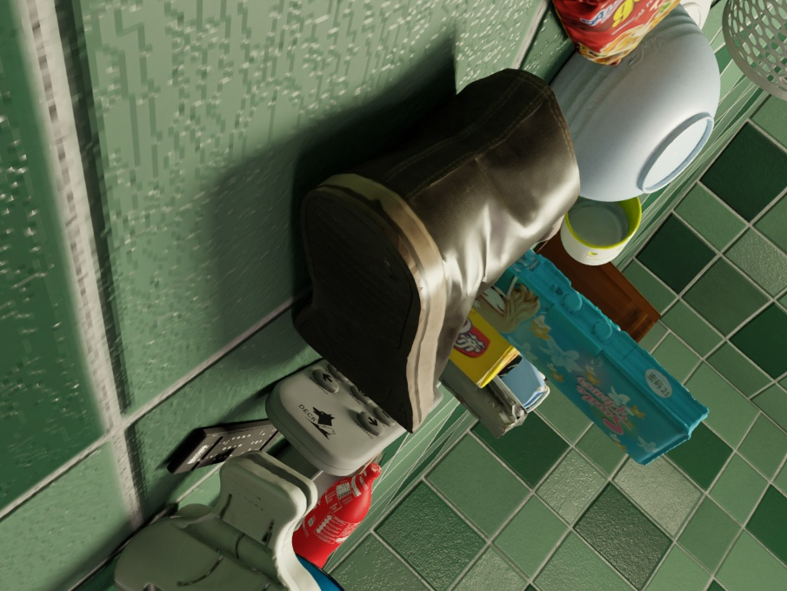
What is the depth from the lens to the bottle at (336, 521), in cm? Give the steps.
Edge pixels: (377, 463), (299, 556)
Real size across the line of sight ~ 10.9 cm
Size in pixels = sqrt((377 - 299)**2 + (556 - 463)**2) = 121 px
Focal length ~ 800 px
Distance = focal length * real size / size in pixels = 800 * 10.9 / 121 = 72.1 cm
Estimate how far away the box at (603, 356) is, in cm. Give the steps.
Edge pixels: (500, 276), (684, 442)
Real size across the line of sight ~ 20.5 cm
Size in pixels = sqrt((684 - 500)**2 + (442 - 276)**2) = 248 px
Distance = focal length * real size / size in pixels = 800 * 20.5 / 248 = 66.1 cm
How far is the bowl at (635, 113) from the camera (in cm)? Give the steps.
Edge pixels: (572, 142), (719, 71)
Real size across the line of sight ~ 11.3 cm
Size in pixels = sqrt((719 - 572)**2 + (142 - 71)**2) = 163 px
Distance = focal length * real size / size in pixels = 800 * 11.3 / 163 = 55.5 cm
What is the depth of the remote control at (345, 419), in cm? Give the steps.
Edge pixels: (290, 375), (363, 465)
Real size across the line of sight ~ 8.1 cm
Size in pixels = sqrt((363 - 290)**2 + (465 - 375)**2) = 116 px
Distance = focal length * real size / size in pixels = 800 * 8.1 / 116 = 55.9 cm
